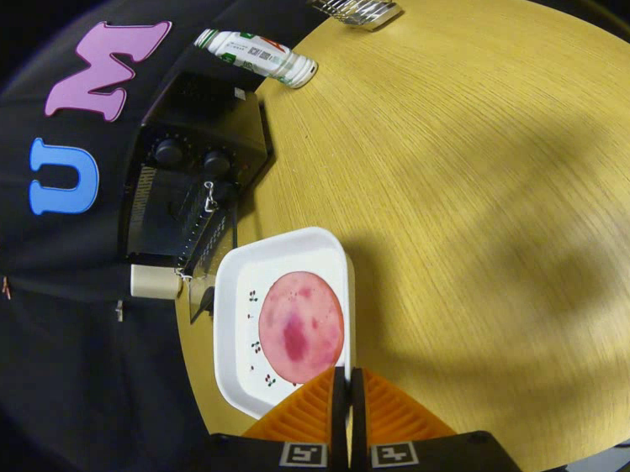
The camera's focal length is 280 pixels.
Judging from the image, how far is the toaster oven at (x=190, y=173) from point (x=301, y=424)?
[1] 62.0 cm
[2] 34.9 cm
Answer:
2
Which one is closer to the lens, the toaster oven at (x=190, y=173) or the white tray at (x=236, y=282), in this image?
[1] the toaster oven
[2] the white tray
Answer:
2
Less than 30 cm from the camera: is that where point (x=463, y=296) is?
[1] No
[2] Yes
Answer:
2
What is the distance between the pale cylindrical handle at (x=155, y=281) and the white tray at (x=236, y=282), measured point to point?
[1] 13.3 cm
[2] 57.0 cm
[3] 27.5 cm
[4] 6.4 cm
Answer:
2
